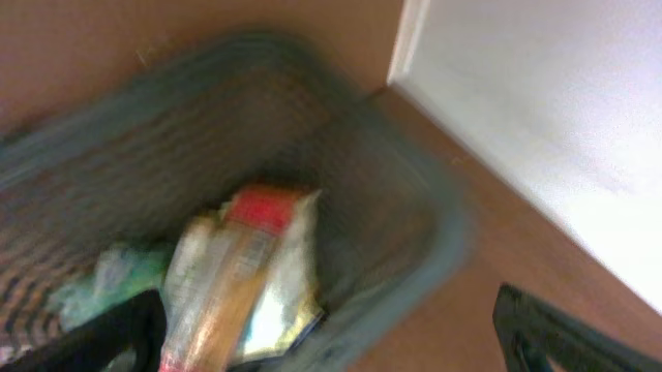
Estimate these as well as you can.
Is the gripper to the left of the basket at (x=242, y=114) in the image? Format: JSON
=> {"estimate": false}
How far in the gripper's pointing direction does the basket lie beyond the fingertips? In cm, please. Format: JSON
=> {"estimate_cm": 31.7}
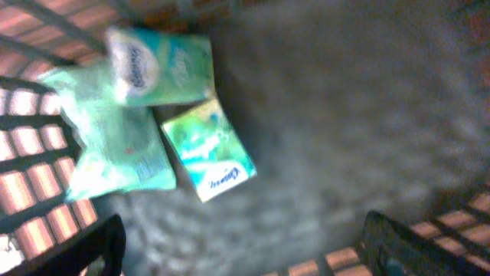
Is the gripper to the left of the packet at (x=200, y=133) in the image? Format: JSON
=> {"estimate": false}
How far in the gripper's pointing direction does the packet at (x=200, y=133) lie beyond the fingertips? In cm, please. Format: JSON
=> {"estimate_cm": 11.6}
